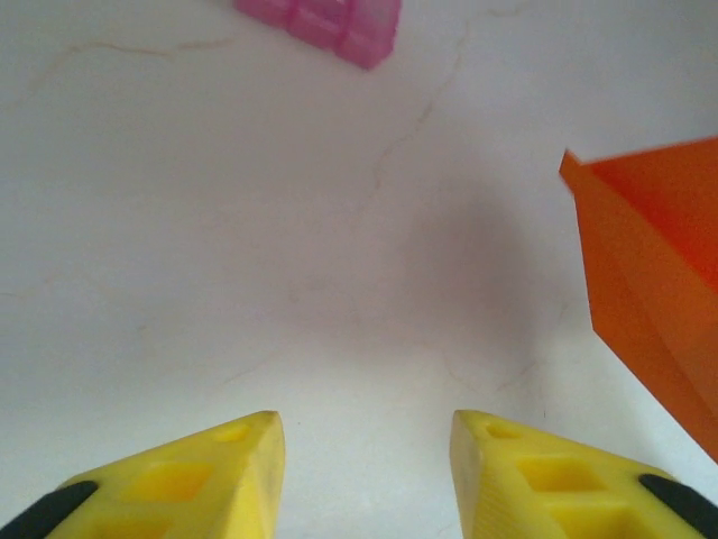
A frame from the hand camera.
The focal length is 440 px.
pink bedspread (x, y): Not in this picture
the pink block z-depth: 23.3 centimeters
